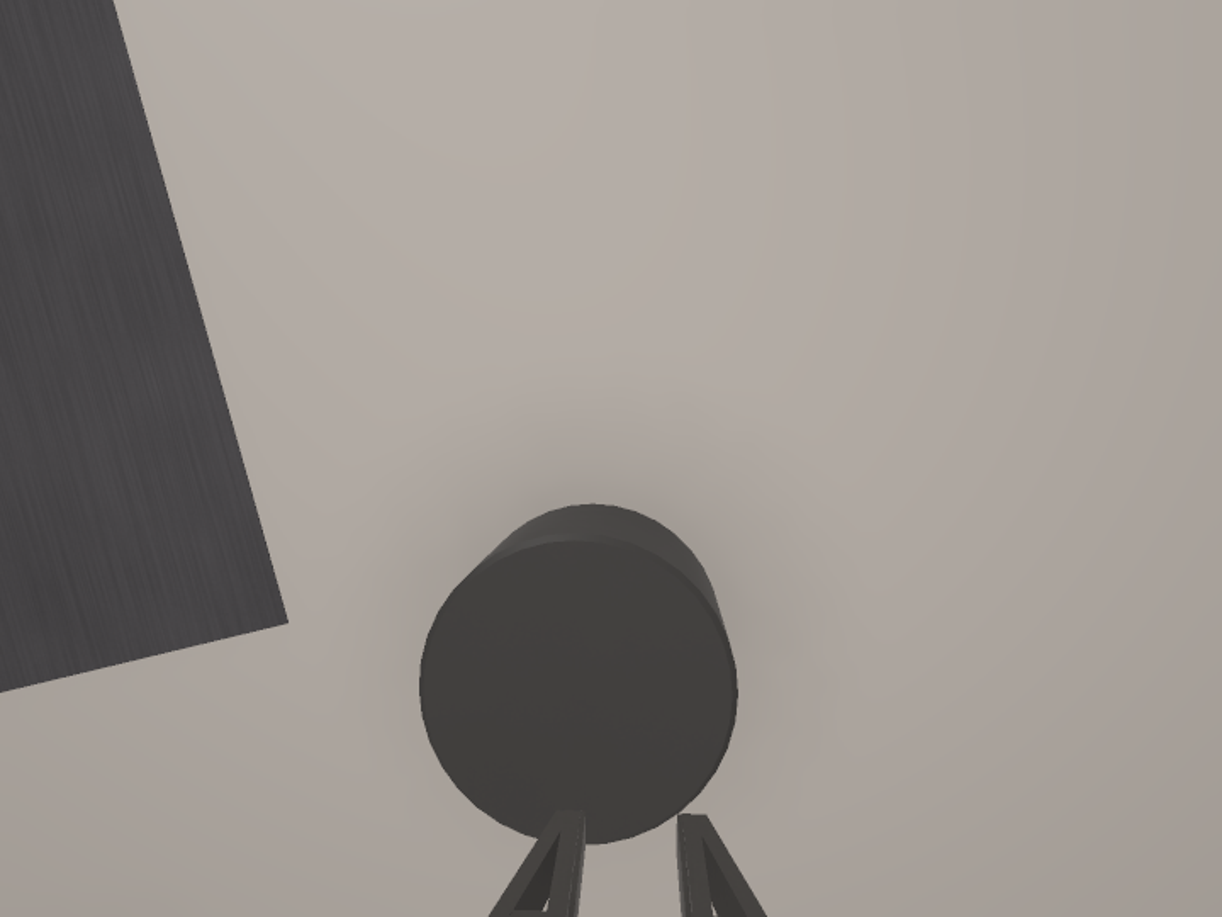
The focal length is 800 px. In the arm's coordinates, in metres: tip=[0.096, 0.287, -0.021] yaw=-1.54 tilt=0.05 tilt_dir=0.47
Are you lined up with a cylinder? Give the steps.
Cylinder: pixel (581, 676)
Spot straight below the gripper: (635, 743)
Error right in the image ≈ -0.011 m
Error up in the image ≈ 0.012 m
Image right, in the arm's axes = (cos(yaw), sin(yaw)) = (cos(-1.54), sin(-1.54)) = (0.031, -1.000)
Image up, in the arm's axes = (-sin(yaw), cos(yaw)) = (1.000, 0.031)
Move = error right × image right + error up × image up = -0.011 × (0.031, -1.000) + 0.012 × (1.000, 0.031) = (0.012, 0.011) m
Goal = tip + move = (0.096, 0.287) + (0.012, 0.011) = (0.108, 0.298) m
Distance to move = √(0.012² + 0.011²) = 0.016 m
Lined up (within 0.02 m)? 0.016 < 0.02, so yes
